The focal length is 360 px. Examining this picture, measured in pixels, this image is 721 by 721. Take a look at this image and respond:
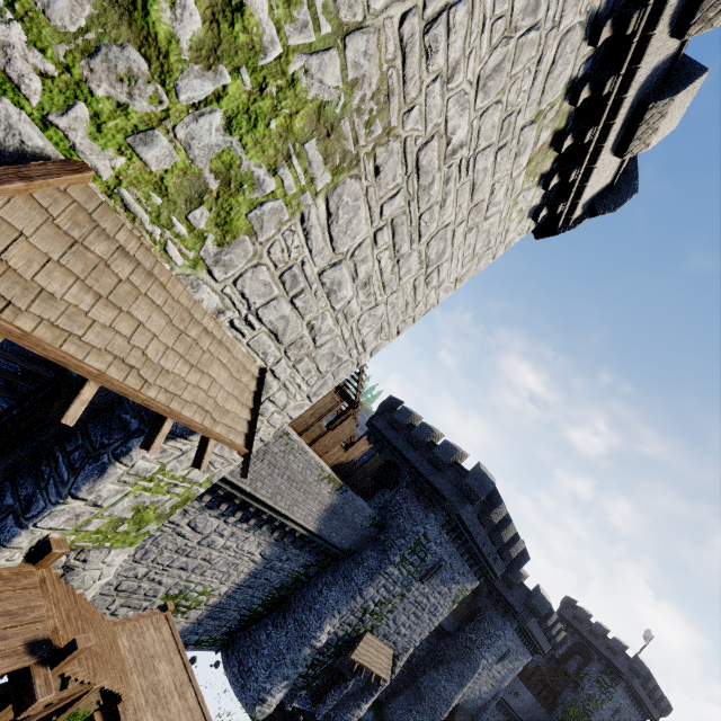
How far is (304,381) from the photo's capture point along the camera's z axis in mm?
8203

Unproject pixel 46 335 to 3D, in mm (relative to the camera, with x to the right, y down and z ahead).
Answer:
(-2888, -233, 3318)

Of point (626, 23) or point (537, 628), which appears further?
point (537, 628)

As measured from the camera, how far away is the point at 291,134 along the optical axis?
4.25 metres

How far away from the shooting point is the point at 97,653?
736 cm

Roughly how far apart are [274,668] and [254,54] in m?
24.7

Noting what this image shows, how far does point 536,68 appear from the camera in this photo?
20.1 ft

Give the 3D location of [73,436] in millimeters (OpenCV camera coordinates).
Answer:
(-4871, 1292, 6125)

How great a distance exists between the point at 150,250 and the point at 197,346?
4.90 ft

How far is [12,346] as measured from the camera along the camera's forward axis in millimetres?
4531

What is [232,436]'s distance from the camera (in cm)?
650

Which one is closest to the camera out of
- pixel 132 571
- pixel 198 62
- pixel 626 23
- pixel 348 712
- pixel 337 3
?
pixel 198 62

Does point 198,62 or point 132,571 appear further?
point 132,571

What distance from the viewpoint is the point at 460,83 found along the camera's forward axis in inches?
210

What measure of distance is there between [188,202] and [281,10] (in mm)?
2033

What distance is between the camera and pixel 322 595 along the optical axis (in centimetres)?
2014

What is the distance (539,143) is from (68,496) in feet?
36.2

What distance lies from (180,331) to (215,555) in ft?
45.1

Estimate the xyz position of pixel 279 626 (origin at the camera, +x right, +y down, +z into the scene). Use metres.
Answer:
(-4.40, 14.56, 19.70)

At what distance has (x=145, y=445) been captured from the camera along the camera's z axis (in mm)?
4844

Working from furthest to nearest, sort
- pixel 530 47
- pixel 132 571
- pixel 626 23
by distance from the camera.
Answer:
pixel 132 571 → pixel 626 23 → pixel 530 47

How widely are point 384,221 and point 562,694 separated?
6643 centimetres

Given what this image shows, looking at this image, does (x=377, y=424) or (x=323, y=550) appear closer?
(x=323, y=550)
